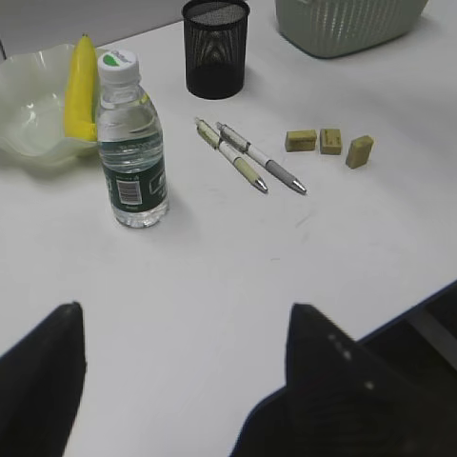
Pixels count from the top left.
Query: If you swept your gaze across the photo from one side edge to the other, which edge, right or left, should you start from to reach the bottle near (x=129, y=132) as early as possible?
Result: left
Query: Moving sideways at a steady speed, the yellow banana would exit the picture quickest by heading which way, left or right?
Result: left
